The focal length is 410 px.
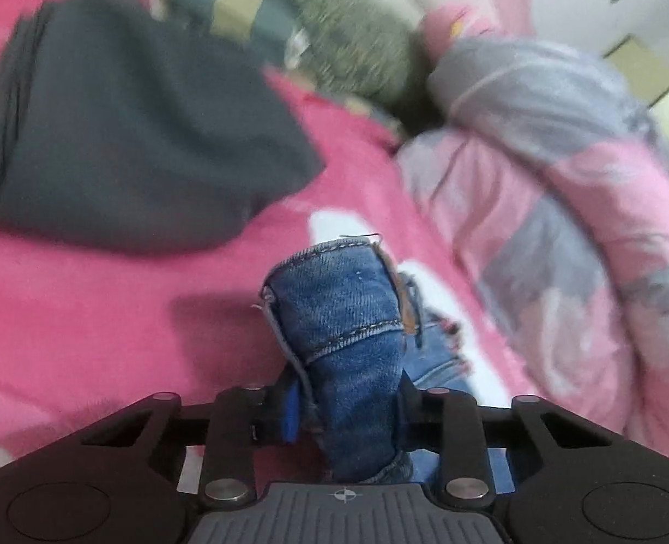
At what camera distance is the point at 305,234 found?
28.3 centimetres

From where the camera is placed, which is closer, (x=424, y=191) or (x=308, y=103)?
(x=308, y=103)

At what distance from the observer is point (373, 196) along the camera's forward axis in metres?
0.420

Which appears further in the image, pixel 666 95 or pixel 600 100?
pixel 666 95

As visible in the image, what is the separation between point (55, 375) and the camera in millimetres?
106

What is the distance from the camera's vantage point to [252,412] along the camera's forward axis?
0.305 feet

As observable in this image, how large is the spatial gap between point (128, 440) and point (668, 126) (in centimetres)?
214.5

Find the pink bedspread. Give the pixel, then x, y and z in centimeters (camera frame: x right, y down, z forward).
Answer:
(72, 330), at (-9.0, 2.0, 11.8)

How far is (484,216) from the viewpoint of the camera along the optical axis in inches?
19.74

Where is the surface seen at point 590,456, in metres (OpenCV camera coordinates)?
(0.046, 0.034, 0.058)

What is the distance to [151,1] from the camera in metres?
0.304

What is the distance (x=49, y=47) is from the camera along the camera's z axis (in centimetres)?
12.8

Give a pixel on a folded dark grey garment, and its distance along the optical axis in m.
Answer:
[126, 133], 0.157 m

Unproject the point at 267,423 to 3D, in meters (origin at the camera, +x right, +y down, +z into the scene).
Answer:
(-0.016, 0.037, 0.094)

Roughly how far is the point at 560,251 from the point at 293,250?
0.375m

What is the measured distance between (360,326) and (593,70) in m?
0.660

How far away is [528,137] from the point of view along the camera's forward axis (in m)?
0.482

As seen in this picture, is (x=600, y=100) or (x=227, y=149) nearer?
(x=227, y=149)

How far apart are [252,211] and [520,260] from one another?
383 millimetres
